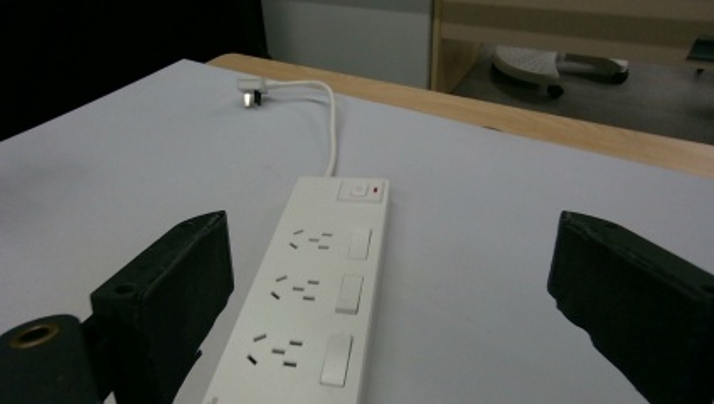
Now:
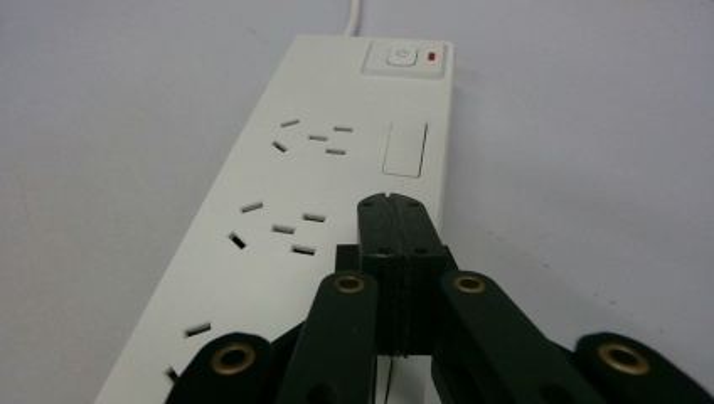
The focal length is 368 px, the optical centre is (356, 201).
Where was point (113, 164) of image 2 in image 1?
hidden
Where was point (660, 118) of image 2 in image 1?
[506, 217]
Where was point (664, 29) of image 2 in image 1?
[517, 160]
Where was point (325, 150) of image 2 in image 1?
[318, 247]
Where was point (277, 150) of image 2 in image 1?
[292, 248]
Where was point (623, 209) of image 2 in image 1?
[479, 270]
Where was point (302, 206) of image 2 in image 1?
[307, 276]
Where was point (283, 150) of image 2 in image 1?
[295, 248]
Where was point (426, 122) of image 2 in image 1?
[371, 228]
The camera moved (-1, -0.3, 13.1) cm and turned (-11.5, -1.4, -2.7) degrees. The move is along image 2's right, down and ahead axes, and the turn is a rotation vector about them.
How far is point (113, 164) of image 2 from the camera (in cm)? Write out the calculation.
Same point in image 1: hidden, so can't triangulate
Depth: about 18.2 cm
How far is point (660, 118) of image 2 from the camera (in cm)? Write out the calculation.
Same point in image 1: (506, 217)
Lens distortion: small
With the camera's turn undone = (506, 217) rotated by (11.5, 1.4, 2.7) degrees = (519, 150)
Shift in x = 519 - 660 = -141 px
Pixels from centre = 519 - 356 = 163 px
Depth = (focal length * move right - pixels from centre * move ahead) / shift = (368 * (-1) - 163 * 13.1) / (-141) = (-368 - 2135.3) / (-141) = -2503.3 / (-141) = 17.8 cm
